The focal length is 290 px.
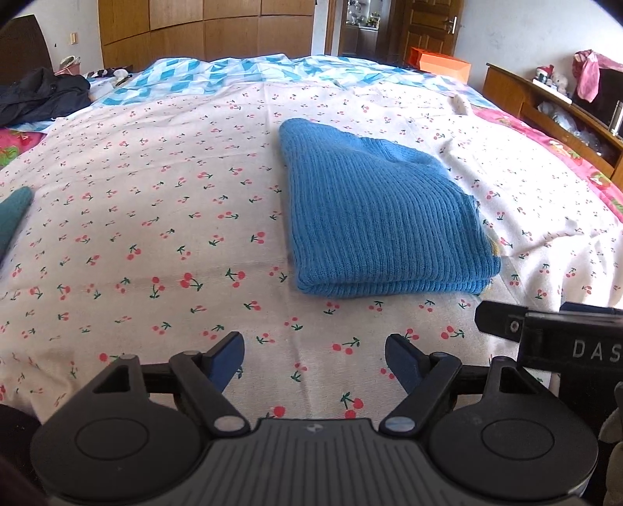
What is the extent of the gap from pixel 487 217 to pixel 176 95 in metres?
0.66

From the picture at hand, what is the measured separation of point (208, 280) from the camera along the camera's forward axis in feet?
0.68

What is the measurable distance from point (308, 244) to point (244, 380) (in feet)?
0.33

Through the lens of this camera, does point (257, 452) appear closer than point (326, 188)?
Yes

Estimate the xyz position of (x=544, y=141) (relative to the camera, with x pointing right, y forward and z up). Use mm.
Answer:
(596, 515, 331)

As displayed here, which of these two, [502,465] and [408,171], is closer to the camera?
[502,465]

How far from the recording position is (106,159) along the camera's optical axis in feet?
1.06

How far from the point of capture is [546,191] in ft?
1.14

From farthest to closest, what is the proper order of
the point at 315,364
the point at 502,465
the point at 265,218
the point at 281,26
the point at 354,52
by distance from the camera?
the point at 354,52, the point at 281,26, the point at 265,218, the point at 315,364, the point at 502,465

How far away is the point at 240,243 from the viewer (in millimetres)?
230

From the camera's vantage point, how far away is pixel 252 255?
22.4cm

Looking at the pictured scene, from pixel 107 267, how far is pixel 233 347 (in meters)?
0.16

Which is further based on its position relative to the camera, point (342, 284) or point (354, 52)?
point (354, 52)

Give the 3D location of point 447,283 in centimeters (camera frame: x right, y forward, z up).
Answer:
(10.1, 20.3, -1.1)

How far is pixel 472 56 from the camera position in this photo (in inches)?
63.12

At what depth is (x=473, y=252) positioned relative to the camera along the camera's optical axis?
19.7 cm

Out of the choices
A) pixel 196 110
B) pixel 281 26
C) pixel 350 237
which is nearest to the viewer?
pixel 350 237

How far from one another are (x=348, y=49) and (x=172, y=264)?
5.13 meters

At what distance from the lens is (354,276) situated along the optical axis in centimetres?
19.1

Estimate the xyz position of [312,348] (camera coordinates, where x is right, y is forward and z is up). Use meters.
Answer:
(-0.001, 0.179, -0.050)

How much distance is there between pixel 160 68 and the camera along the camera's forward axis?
2.680 feet

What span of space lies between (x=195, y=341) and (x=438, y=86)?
1.03 metres

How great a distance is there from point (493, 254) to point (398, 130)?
31.5 centimetres
